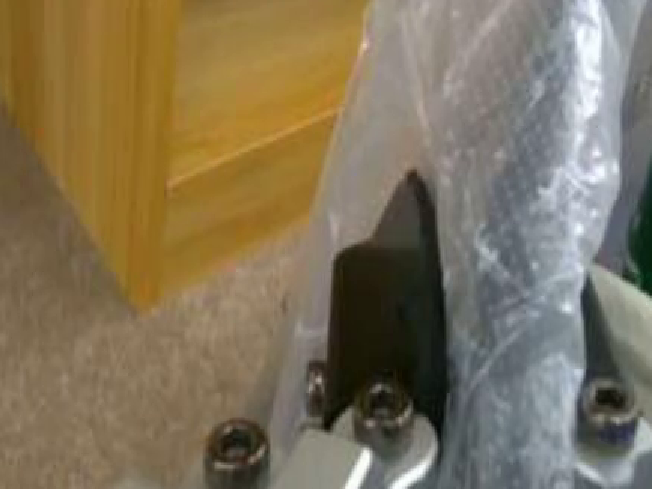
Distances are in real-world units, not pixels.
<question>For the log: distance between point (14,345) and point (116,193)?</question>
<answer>105 millimeters</answer>
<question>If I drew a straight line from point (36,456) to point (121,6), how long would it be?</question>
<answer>220 millimeters</answer>
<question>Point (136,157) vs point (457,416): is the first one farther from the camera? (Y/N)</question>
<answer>Y</answer>
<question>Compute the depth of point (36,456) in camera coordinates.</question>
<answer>481 millimeters</answer>
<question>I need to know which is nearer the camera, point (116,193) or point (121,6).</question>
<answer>Point (121,6)</answer>
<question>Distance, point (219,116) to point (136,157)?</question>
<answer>88 millimeters</answer>
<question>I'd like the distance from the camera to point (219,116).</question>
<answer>574 millimeters</answer>
